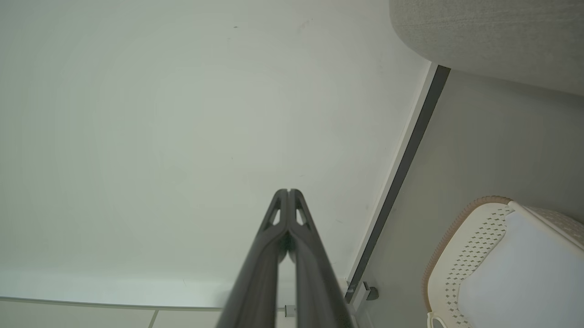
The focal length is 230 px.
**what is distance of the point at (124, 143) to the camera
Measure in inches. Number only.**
26.0

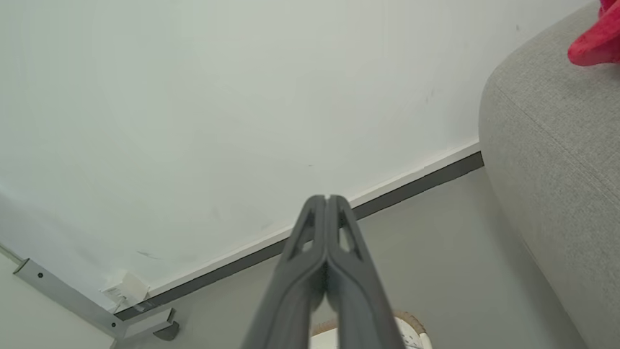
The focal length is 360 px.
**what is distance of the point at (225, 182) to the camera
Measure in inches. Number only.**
33.1

